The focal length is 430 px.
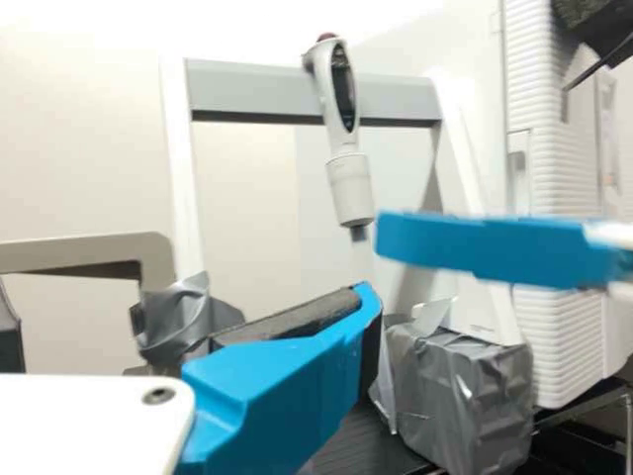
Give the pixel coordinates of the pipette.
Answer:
(342,147)

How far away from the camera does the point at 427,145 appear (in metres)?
0.500

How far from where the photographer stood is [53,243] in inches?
11.12

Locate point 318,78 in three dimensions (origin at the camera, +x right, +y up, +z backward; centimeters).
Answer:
(0.2, 13.9, -37.7)

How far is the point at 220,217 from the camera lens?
974mm

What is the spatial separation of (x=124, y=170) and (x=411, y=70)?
1.964 ft

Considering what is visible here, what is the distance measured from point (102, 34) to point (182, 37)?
0.492ft

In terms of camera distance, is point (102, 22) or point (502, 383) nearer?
point (502, 383)

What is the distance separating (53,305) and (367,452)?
69.8 centimetres

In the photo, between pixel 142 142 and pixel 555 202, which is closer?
pixel 555 202

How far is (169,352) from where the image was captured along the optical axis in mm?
298

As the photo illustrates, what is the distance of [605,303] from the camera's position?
50.3 cm

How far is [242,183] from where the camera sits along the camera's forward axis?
0.993 m

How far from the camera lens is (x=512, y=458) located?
0.408m

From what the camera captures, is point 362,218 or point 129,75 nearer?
point 362,218

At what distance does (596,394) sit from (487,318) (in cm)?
27.4

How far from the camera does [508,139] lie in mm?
443

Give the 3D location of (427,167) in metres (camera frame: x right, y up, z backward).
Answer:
(0.129, 0.082, -0.504)
